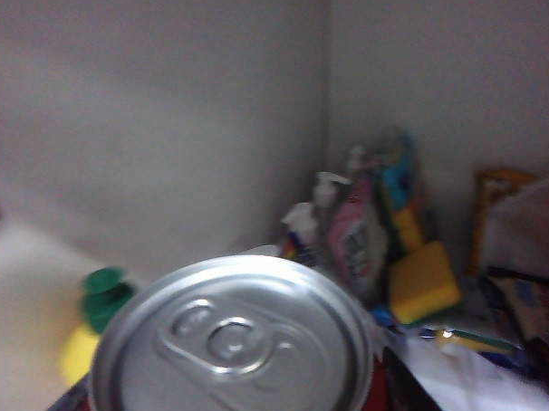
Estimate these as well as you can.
farther from camera: the spot at pixel column 160, row 65 or the spot at pixel column 523, row 11?
Answer: the spot at pixel column 523, row 11
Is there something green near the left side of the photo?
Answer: Yes, a green cap
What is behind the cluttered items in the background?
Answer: Plain walls meeting at a corner
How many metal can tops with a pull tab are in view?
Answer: One
What's the distance from my viewpoint to the spot at pixel column 32, row 53?
Answer: about 18.4 cm
what depth is the spot at column 424, row 283 at
Answer: about 36.7 cm
